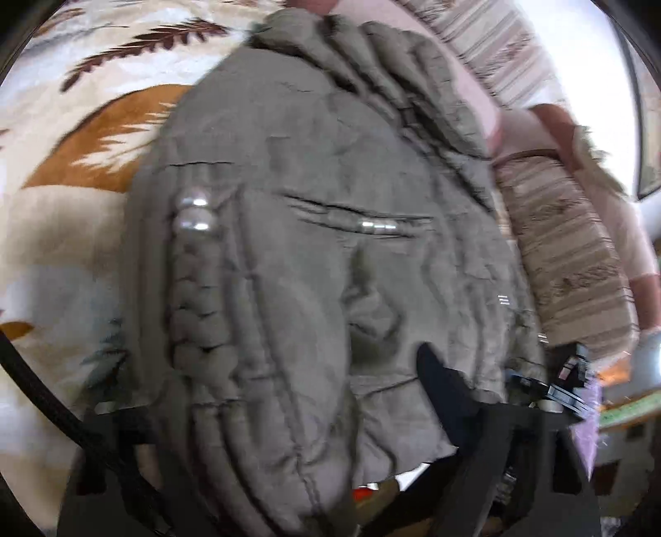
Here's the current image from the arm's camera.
Operator: Which is the far one, point (329,144) or point (393,131)?
Robot: point (393,131)
Operator: How far is point (534,211) from me, looking through this camera?
Robot: about 606 millimeters
Operator: please estimate depth for point (384,143)
Robot: about 200 millimeters
Operator: how far is it point (434,72) to point (534,211)
Robot: about 655 millimeters
Operator: How much distance separates the camera from point (434,72)?
Robot: about 230 millimeters
